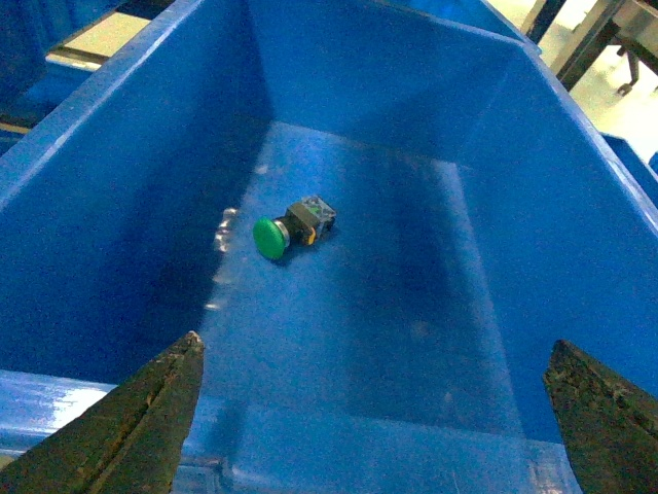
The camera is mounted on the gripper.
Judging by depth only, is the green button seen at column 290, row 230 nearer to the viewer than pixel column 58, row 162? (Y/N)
N
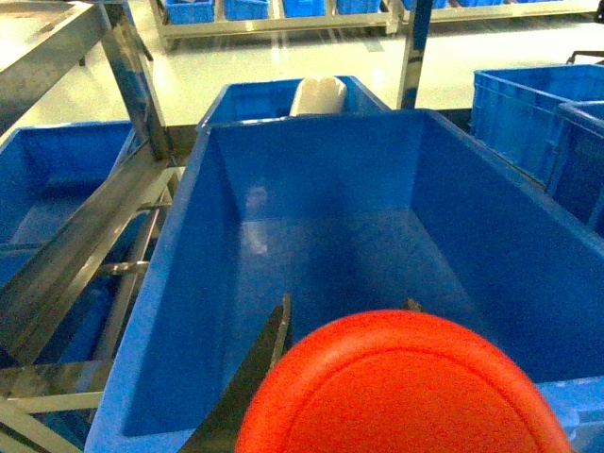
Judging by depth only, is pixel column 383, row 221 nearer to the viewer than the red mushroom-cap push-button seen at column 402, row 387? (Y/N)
N
